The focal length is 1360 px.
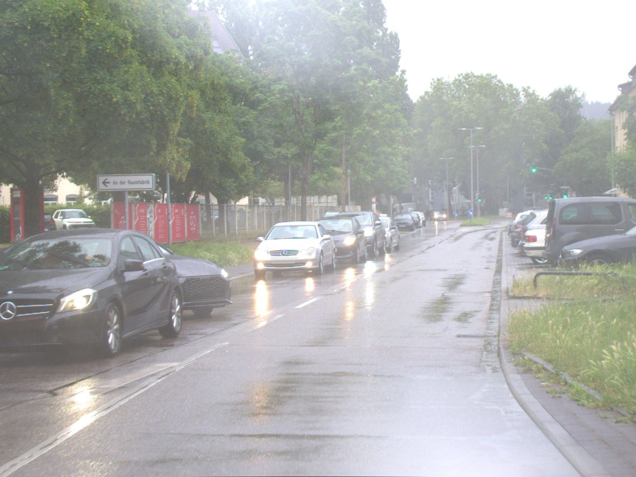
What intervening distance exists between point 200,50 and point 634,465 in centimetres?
3695

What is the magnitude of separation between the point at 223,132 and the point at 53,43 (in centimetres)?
1977

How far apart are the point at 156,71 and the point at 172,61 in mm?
2484

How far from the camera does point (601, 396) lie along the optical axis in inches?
431

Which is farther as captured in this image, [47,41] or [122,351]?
[47,41]

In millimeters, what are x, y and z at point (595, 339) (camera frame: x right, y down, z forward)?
(2614, 947, 12879)

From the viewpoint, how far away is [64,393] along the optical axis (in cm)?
1414

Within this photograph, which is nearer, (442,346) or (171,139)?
(442,346)

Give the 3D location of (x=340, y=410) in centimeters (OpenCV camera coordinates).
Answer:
(18, 140, 1123)

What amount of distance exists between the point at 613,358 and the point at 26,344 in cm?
614

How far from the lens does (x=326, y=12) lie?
177 ft

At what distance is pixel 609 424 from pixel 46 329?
6.68 meters

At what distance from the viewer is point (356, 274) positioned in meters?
34.4

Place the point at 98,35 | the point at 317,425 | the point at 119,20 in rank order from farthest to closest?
the point at 119,20 > the point at 98,35 > the point at 317,425

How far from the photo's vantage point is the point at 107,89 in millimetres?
33391

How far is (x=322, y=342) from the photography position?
17.3 m

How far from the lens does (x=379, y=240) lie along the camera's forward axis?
47977mm

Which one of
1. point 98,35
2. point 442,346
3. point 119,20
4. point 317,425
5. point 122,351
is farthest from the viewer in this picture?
point 119,20

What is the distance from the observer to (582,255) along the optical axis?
27168 mm

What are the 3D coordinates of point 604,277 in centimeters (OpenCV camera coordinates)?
(481, 65, 2293)

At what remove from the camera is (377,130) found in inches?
2679

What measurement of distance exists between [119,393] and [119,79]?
22411mm

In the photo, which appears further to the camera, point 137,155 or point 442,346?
point 137,155
